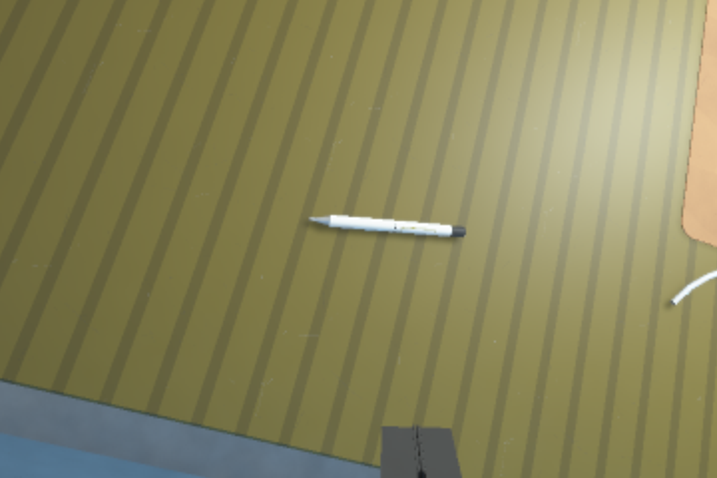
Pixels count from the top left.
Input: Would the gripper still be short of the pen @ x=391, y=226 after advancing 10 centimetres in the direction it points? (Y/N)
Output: Y
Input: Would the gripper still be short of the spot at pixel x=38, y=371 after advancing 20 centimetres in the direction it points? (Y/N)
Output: N
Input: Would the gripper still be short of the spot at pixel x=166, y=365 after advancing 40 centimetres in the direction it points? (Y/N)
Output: N
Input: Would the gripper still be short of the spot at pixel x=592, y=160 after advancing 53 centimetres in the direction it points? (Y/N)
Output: N
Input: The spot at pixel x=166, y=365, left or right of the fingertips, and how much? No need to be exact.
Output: 14 centimetres to the left
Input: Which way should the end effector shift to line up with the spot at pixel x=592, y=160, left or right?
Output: Right
